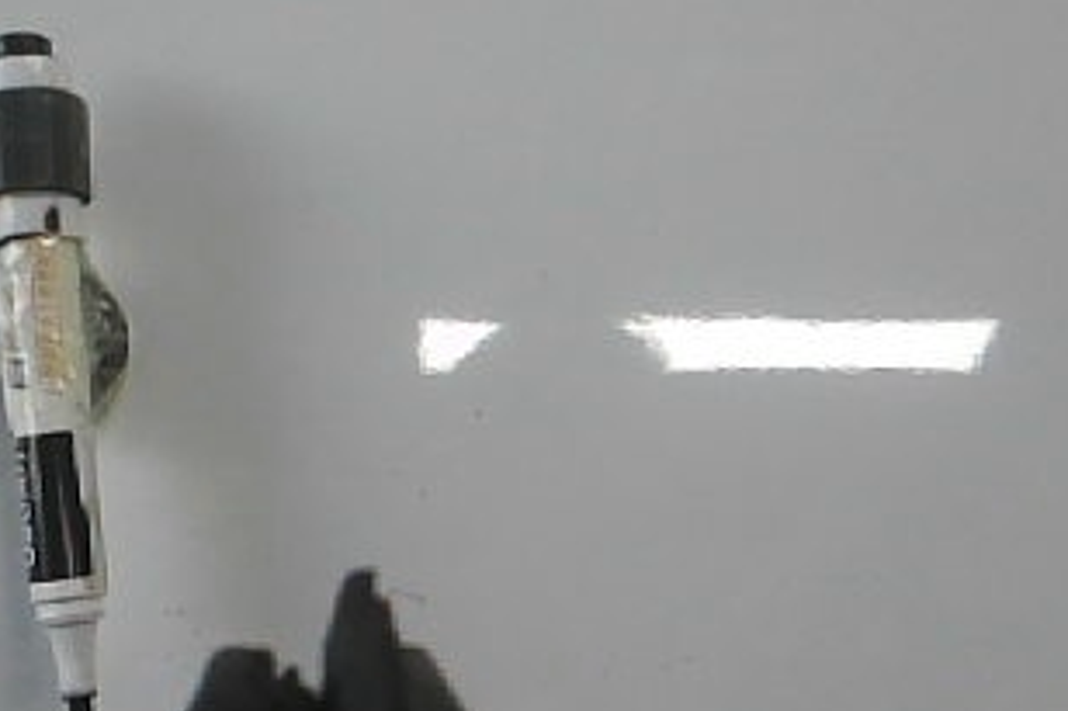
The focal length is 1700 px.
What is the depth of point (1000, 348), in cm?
36.0
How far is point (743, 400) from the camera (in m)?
0.36
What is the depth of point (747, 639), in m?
0.35
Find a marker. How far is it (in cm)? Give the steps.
Pixel: (29, 178)
Edges: (24, 32), (49, 642)
Span in the image = √((49 - 24)² + (642 - 32)²) = 611 px
Actual span ≈ 12.1 cm
Depth = focal length × actual span / span in the image = 1700 × 12.1 / 611 = 33.7 cm
